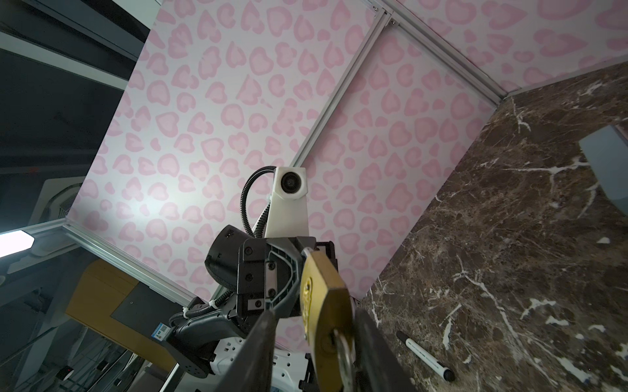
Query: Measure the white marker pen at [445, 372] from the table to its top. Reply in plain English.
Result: It's 1.5 centimeters tall.
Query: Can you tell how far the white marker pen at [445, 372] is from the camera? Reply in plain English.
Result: About 33.9 centimeters from the camera.
